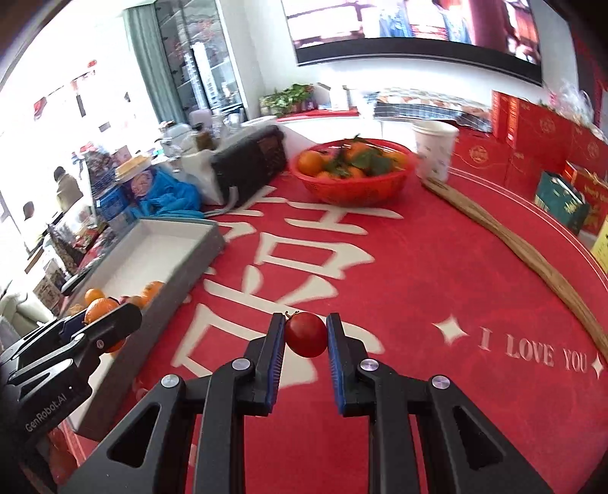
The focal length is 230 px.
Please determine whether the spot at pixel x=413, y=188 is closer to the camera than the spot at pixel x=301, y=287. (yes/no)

no

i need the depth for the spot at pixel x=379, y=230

245 mm

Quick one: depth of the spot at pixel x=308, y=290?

205 mm

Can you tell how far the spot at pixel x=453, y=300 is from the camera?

166 mm

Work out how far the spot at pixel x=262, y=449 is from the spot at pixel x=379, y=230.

231 mm

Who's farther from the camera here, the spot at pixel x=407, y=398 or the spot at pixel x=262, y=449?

the spot at pixel x=262, y=449

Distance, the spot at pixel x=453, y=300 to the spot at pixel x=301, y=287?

134 mm

